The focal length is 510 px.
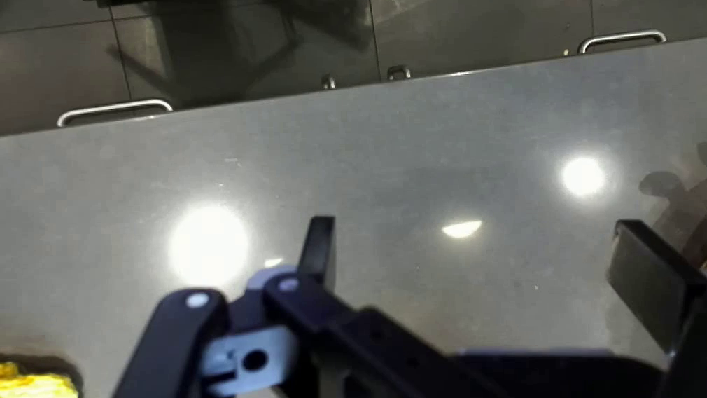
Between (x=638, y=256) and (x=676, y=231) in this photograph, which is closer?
(x=638, y=256)

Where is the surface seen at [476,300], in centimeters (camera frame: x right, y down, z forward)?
(10.9, 9.0, 45.0)

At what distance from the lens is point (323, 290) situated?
0.115 metres

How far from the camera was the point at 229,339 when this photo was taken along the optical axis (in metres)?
0.111

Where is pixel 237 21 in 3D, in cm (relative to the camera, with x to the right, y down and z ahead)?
(-27.8, -42.9, 124.3)

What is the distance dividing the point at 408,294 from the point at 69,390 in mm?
272

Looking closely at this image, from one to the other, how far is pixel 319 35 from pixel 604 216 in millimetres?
974

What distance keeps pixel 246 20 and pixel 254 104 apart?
937 mm

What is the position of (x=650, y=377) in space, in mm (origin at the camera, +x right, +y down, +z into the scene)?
(52, 31, 87)

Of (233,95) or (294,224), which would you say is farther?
(233,95)

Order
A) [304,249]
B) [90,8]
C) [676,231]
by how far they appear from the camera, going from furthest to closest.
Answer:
[90,8], [676,231], [304,249]

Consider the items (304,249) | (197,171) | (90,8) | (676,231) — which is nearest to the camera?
(304,249)

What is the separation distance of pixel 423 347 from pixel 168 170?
35.0cm

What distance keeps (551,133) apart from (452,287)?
15.8 centimetres

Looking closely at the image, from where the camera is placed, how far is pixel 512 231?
1.453 feet

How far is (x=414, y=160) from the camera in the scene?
1.382 ft

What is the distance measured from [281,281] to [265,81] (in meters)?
1.221

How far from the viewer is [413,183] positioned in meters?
0.425

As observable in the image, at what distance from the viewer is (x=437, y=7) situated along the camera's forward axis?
4.241ft

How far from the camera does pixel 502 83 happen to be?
41.9 centimetres

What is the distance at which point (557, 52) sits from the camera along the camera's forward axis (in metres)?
1.355

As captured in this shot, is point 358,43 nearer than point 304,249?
No

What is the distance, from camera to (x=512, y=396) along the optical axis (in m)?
0.077
